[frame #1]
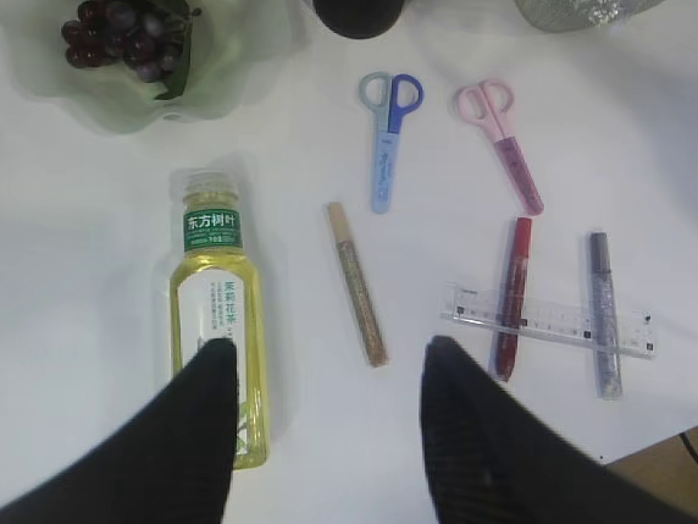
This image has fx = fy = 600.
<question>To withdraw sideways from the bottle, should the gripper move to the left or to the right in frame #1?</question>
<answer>Right</answer>
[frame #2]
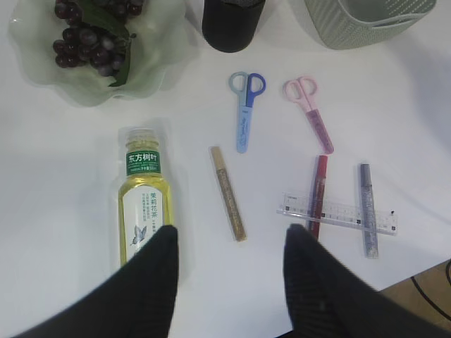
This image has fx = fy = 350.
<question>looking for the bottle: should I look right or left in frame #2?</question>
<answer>Left</answer>
